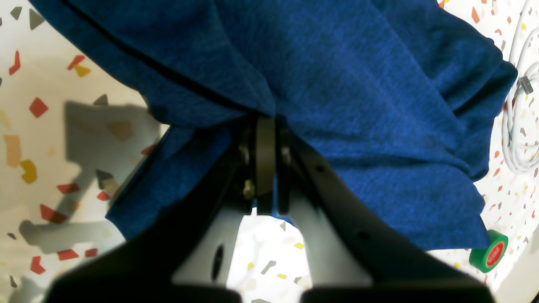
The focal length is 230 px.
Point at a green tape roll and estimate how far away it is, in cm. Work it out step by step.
Position in the image: (485, 258)
Endpoints: (477, 268), (500, 233)
Span in pixels = √((500 - 477)² + (268 - 233)²) = 42 px
Actual span ≈ 4.9 cm
Depth = focal length × actual span / span in pixels = 230 × 4.9 / 42 = 26.8 cm
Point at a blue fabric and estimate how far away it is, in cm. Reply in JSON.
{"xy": [384, 78], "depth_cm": 13.8}
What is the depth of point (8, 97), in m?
0.108
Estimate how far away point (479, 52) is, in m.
0.160
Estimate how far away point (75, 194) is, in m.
0.127
